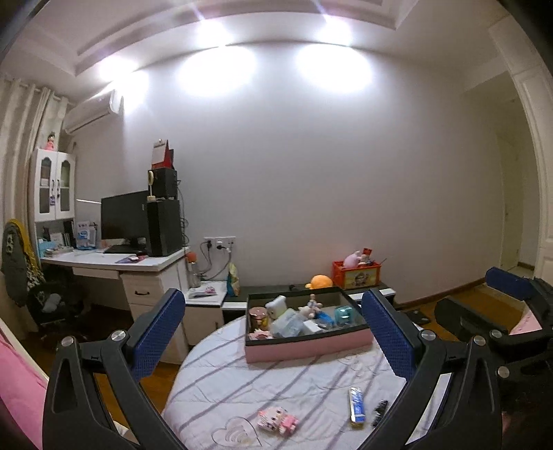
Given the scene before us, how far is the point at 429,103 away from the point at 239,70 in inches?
75.71

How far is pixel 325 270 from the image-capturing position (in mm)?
1600

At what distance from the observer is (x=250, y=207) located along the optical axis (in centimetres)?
154.6

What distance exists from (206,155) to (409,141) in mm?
1748

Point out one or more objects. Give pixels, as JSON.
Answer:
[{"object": "black hair clip", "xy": [379, 412]}, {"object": "blue tube", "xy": [356, 408]}]

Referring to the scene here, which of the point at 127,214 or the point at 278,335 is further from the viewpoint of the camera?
the point at 127,214

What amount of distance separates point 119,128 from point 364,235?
2402 mm

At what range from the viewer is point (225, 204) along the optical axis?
154.2 cm

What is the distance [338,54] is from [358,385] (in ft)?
7.427

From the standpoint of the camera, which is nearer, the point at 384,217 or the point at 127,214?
the point at 127,214

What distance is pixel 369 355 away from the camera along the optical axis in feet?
1.140

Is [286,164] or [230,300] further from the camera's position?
[286,164]

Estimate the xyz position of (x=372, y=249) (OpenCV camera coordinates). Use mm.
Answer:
(825, 174, 1593)

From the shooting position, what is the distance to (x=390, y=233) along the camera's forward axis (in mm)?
1584

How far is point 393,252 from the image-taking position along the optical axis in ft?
5.247

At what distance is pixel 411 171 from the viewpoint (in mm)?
1537

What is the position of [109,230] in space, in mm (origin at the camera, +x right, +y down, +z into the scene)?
(-1328, 19, 1380)

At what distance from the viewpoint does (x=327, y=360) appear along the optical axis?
14.13 inches
